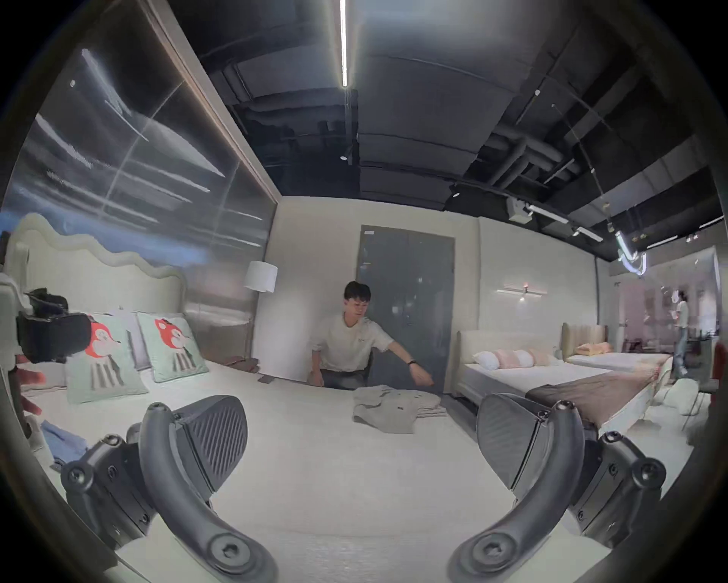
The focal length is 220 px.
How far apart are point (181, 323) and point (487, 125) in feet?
9.53

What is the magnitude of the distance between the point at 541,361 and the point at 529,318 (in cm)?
89.5

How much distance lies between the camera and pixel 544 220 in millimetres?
3032

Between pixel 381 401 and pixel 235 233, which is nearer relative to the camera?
pixel 381 401

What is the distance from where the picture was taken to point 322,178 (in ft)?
10.48

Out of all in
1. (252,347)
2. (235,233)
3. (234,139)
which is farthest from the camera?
(252,347)

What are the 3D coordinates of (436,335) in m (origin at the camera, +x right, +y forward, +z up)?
(1.017, 2.888, -0.603)

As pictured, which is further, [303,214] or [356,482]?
[303,214]

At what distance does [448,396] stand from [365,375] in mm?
1680

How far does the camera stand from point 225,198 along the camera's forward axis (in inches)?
72.46

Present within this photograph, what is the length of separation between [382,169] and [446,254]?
152.2 centimetres

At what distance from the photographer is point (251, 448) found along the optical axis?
1.648 feet

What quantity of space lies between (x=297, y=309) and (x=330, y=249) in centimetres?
96.0

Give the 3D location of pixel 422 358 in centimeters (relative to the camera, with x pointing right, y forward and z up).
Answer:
(81.2, 284.8, -90.8)

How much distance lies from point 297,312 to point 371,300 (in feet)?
3.40

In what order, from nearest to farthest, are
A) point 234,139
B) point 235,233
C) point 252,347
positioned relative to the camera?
point 234,139 → point 235,233 → point 252,347

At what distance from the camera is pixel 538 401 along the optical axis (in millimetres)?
1122

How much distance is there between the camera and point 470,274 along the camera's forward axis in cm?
300.3

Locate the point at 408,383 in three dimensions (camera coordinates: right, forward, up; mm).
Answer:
(628, 2799, -1269)

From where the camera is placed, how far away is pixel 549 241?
3.08 m

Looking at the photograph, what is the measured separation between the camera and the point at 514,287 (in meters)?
2.96

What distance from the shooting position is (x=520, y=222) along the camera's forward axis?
3149mm

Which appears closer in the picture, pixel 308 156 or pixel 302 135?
pixel 302 135
